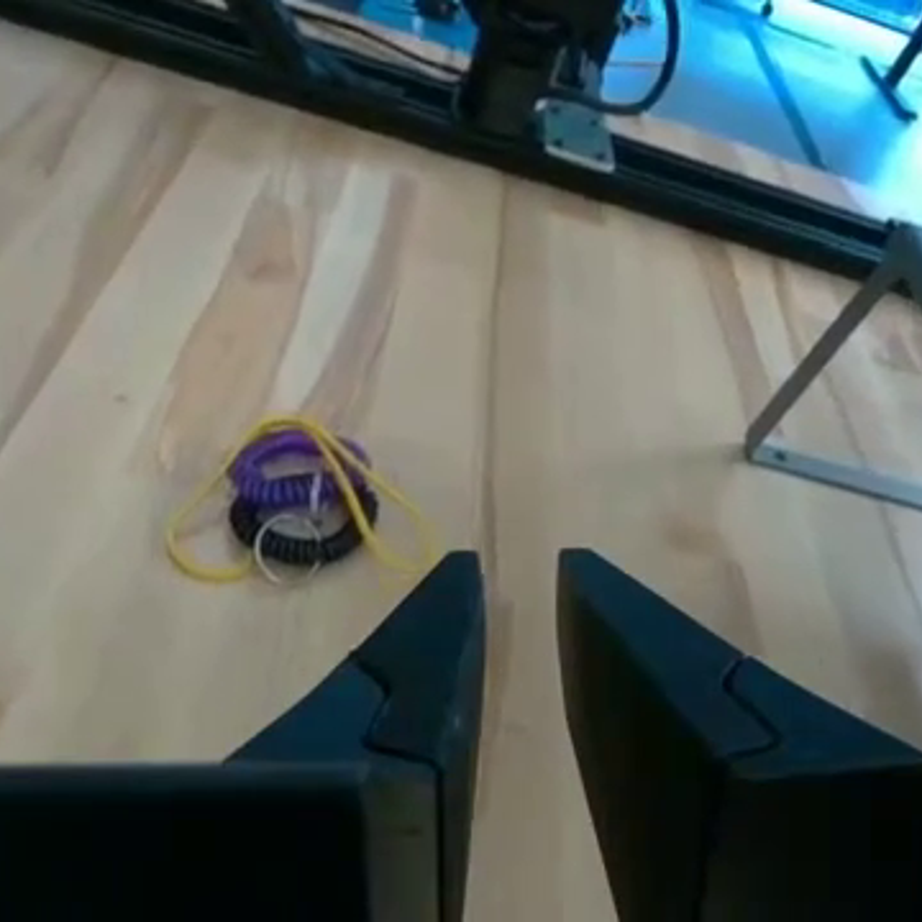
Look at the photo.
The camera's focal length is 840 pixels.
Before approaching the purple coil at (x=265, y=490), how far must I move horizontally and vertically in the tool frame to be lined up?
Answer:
left by 80 mm, then down by 60 mm
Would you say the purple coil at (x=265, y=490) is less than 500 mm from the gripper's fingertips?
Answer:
yes
